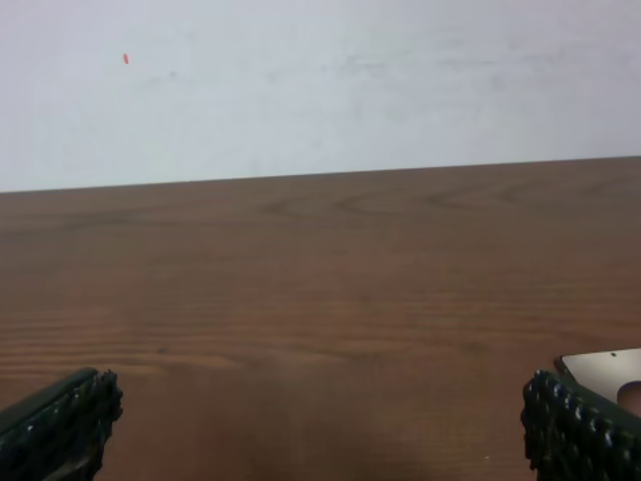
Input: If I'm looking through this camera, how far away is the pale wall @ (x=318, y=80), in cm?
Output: 56.2 cm
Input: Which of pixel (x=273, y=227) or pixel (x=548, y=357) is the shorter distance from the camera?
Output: pixel (x=548, y=357)
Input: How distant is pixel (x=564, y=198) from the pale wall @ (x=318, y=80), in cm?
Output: 33.8 cm
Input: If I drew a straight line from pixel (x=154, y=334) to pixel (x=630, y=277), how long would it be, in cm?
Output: 41.7 cm
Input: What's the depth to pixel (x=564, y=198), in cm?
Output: 52.1 cm
